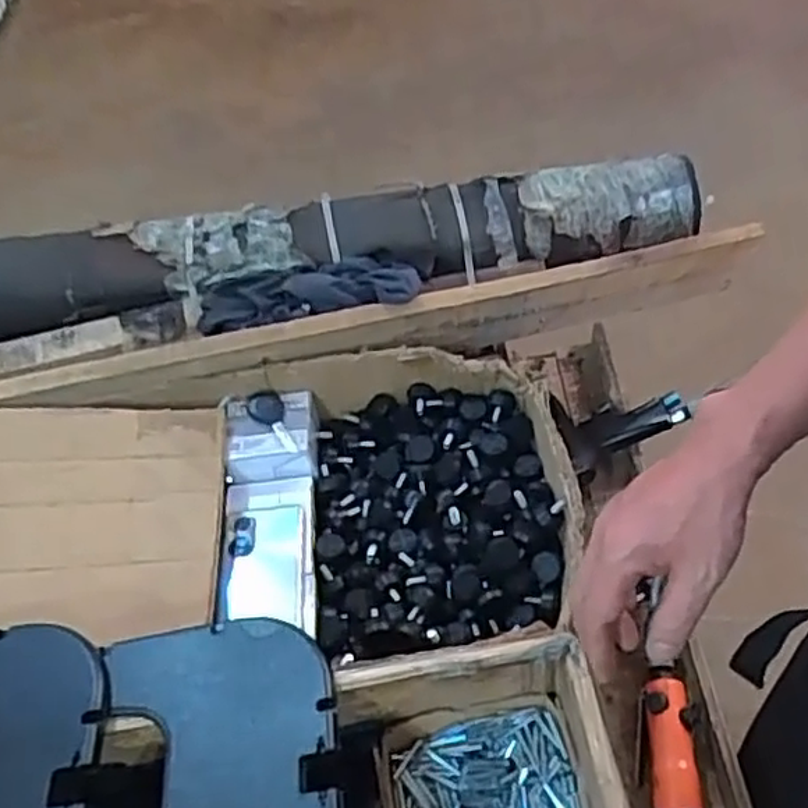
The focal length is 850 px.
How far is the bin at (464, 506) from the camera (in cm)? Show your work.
Endpoints: (430, 348), (430, 649)
Real size ≈ 28.6 cm
Size in pixels = 649 - 348 = 301 px
Depth = focal length × real size / size in pixels = 850 × 28.6 / 301 = 80.8 cm
